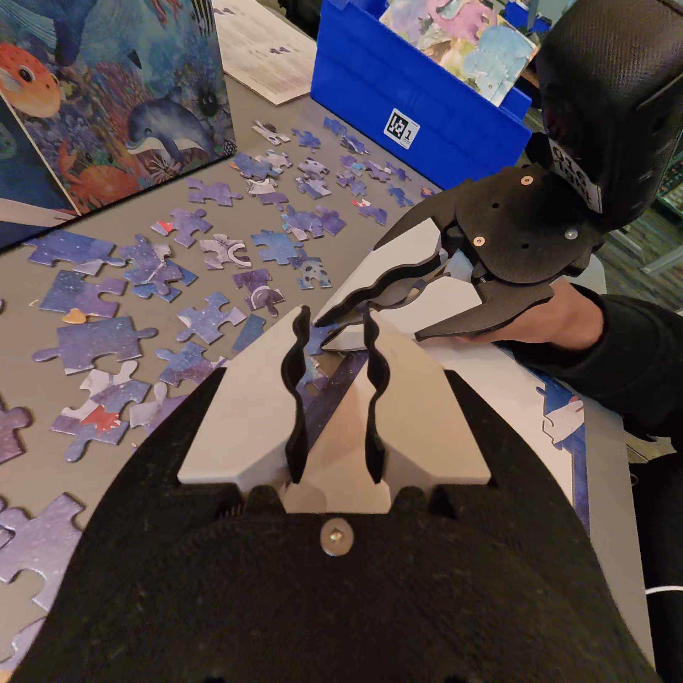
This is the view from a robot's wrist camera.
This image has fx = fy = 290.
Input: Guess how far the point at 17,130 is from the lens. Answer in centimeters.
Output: 14.2
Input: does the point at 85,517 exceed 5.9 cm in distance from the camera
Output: Yes
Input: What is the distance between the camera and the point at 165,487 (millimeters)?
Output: 61
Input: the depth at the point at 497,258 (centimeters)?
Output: 15.6
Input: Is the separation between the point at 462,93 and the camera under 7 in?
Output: No
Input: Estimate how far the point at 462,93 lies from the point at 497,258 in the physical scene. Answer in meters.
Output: 0.289
